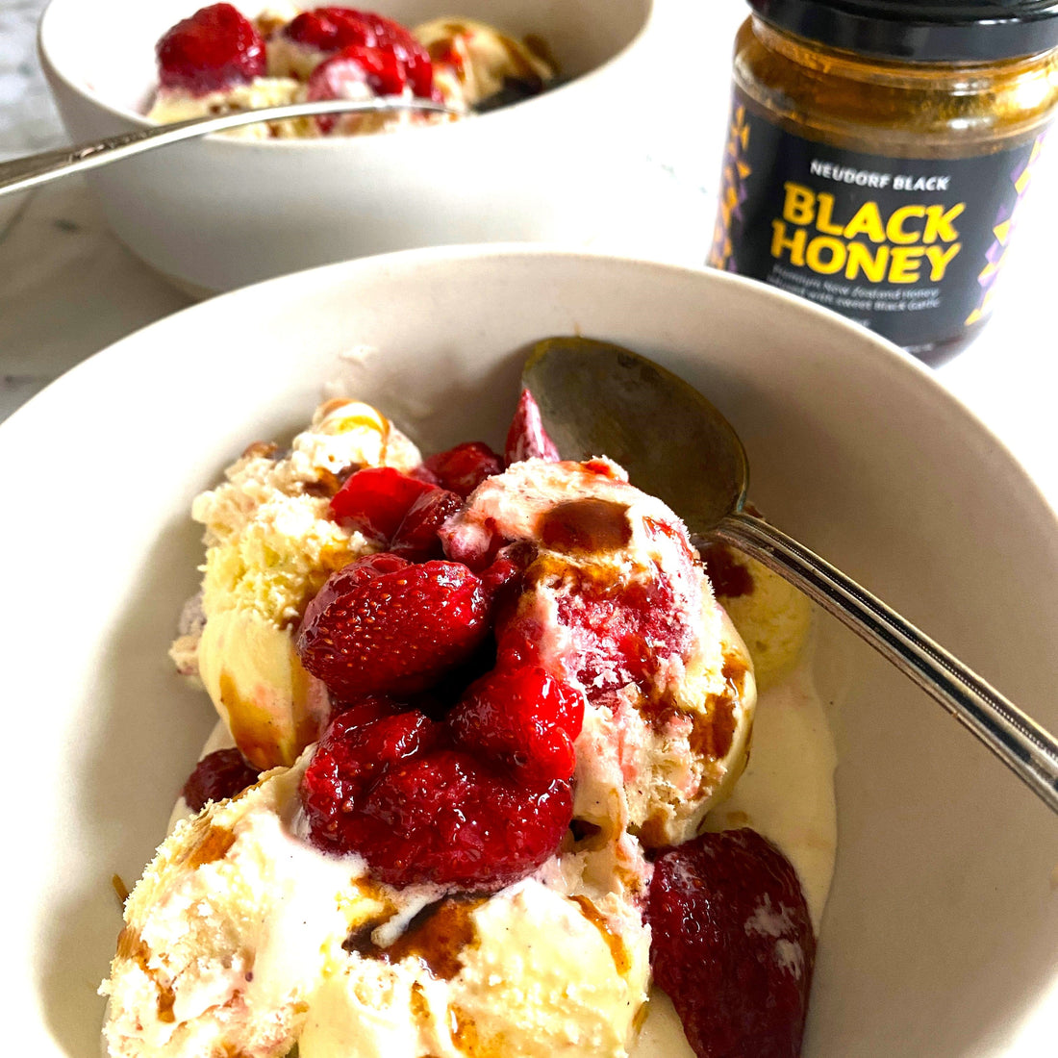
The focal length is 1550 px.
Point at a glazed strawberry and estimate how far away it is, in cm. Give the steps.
Location: (427, 807)
Endpoints: (305, 773), (559, 842)
Span in the image = sqrt((559 - 305)^2 + (842 - 773)^2) = 263 px
Physical span ≈ 4.1 cm
Distance = focal length * physical span / span in the image = 1550 * 4.1 / 263 = 24.2 cm
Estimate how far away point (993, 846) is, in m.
0.24
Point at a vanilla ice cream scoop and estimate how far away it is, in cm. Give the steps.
Location: (278, 574)
Endpoints: (240, 749), (326, 403)
Span in the image = sqrt((326 - 240)^2 + (749 - 403)^2) = 357 px
Physical span ≈ 6.3 cm
Distance = focal length * physical span / span in the image = 1550 * 6.3 / 357 = 27.4 cm
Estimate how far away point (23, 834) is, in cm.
25.2
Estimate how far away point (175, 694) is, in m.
0.29
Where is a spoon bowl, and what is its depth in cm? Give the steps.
Location: (637, 415)
Endpoints: (533, 350), (744, 498)
Span in the image = sqrt((744 - 533)^2 + (498 - 350)^2) = 258 px
Physical span ≈ 5.0 cm
Distance = focal length * physical span / span in the image = 1550 * 5.0 / 258 = 30.0 cm
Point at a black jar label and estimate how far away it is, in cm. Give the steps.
Location: (868, 226)
Endpoints: (721, 198), (1004, 255)
Span in the image = sqrt((1004 - 721)^2 + (255 - 198)^2) = 289 px
Physical span ≈ 5.8 cm
Distance = focal length * physical span / span in the image = 1550 * 5.8 / 289 = 31.1 cm
